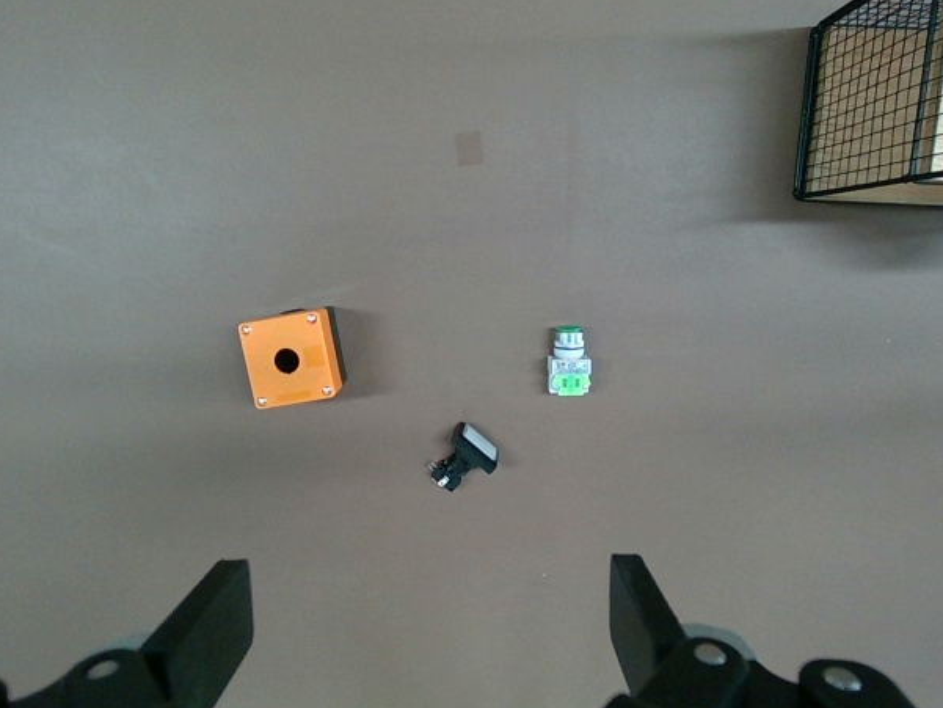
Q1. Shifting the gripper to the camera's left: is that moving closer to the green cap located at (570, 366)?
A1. no

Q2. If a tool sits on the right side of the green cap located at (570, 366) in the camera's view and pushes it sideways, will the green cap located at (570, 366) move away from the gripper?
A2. no

